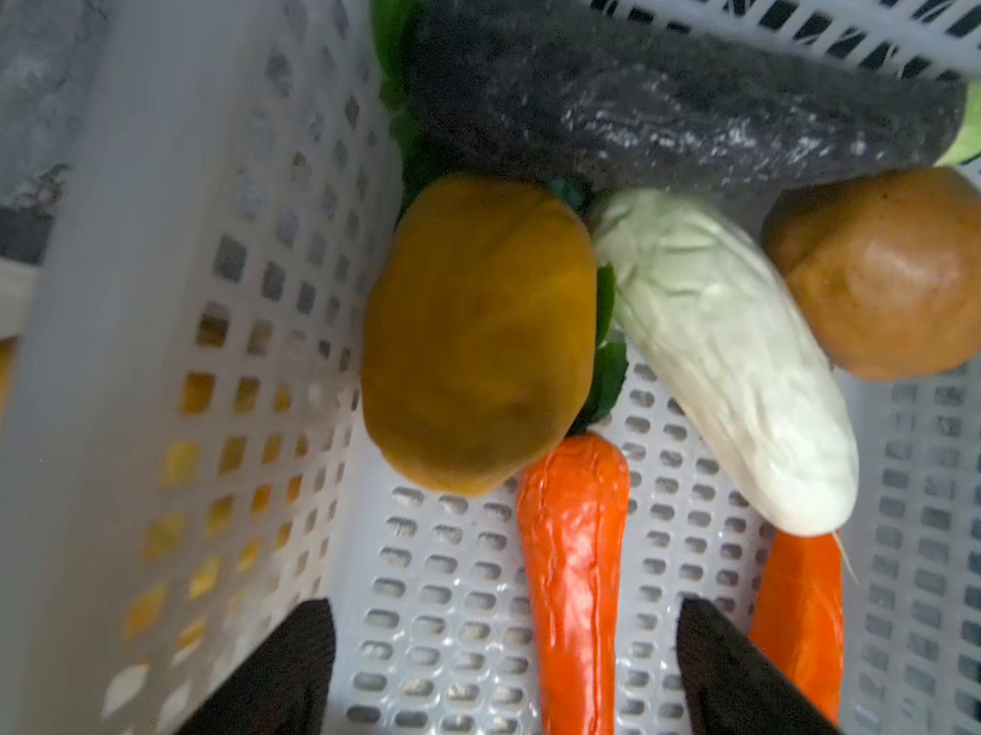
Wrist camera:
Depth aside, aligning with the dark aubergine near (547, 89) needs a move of ten millimetres right and eighty-nine millimetres up.
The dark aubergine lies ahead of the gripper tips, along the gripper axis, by sixty-four millimetres.
